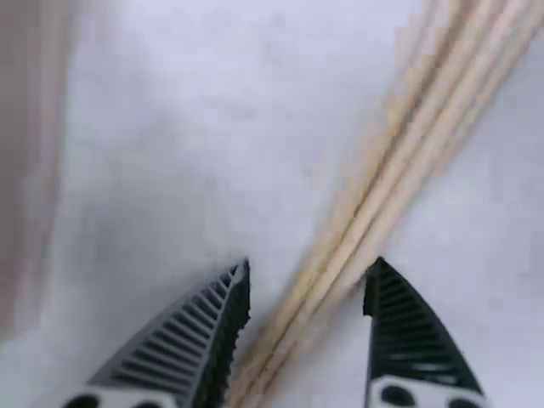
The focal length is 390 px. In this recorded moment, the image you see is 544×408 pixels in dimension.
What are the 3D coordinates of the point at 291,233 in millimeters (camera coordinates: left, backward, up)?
(-9, -127, -11)

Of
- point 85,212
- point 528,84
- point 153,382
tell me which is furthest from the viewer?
point 85,212

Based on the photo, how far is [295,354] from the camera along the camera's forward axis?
14.4 cm

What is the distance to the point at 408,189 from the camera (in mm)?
117

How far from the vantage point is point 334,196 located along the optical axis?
121 millimetres

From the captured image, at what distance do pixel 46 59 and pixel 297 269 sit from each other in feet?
0.324

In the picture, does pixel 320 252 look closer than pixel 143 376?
No

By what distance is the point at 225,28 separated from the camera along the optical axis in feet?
0.339

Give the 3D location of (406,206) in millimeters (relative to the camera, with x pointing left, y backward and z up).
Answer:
(-44, -119, -2)

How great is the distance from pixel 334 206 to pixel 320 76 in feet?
0.131

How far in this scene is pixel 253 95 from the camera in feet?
0.361

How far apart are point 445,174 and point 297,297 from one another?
6.2 centimetres

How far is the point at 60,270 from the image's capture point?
13.6cm

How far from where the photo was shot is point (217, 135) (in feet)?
0.377

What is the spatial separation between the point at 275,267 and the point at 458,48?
8.4 cm

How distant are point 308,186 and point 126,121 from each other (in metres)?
0.058

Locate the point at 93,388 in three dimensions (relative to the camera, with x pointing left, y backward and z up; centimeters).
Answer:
(3.4, -7.8, -3.8)

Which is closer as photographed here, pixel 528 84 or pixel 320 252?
pixel 528 84

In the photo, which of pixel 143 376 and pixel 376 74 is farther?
pixel 376 74

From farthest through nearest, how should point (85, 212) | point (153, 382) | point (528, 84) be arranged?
point (85, 212), point (528, 84), point (153, 382)

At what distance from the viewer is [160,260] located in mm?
133

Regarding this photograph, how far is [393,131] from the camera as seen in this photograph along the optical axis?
0.368 feet

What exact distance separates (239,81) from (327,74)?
25 millimetres
